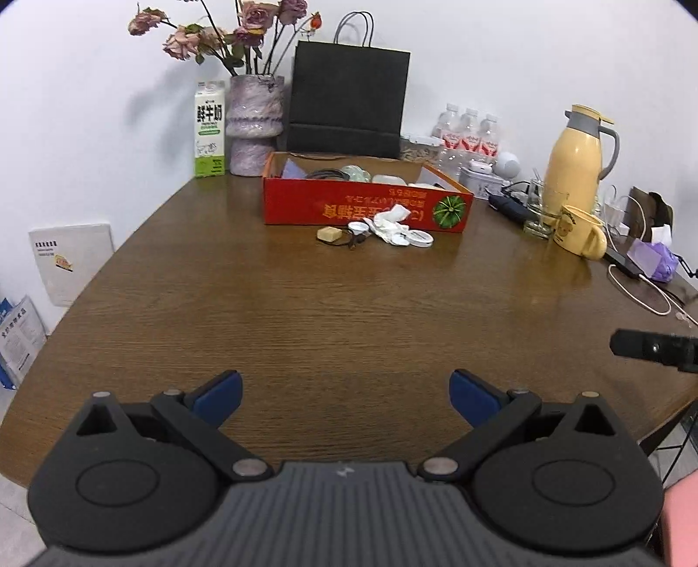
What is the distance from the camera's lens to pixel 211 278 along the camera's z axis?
0.334 m

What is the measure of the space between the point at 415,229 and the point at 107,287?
0.444m

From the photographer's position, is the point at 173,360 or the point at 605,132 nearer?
the point at 173,360

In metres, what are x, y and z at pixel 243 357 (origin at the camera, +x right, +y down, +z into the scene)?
(-0.083, 0.053, 0.247)

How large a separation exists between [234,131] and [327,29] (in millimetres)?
351

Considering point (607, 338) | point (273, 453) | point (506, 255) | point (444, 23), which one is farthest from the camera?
point (444, 23)

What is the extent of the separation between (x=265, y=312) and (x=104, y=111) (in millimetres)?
867

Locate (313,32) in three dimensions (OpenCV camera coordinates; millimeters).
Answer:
(-62, -476, 454)

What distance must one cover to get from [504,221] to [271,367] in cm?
58.7

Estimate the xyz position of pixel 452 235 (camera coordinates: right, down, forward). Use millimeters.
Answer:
(173, -91, 508)

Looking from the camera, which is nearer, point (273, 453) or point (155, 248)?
point (273, 453)

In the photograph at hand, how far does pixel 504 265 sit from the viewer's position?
44.0cm

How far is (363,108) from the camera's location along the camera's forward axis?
25.18 inches

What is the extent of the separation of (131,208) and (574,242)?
113.3 centimetres

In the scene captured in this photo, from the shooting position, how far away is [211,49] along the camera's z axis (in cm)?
49.3

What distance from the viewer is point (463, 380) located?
4.73 inches

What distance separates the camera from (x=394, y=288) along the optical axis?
1.155 feet

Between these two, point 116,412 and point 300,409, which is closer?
point 116,412

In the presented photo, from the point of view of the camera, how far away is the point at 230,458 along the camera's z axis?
6.1 cm

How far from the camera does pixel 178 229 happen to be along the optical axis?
434 mm

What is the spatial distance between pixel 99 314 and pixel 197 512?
0.316 meters

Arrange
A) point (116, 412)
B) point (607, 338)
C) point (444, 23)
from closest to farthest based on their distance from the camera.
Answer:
point (116, 412), point (607, 338), point (444, 23)

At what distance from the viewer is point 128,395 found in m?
0.195
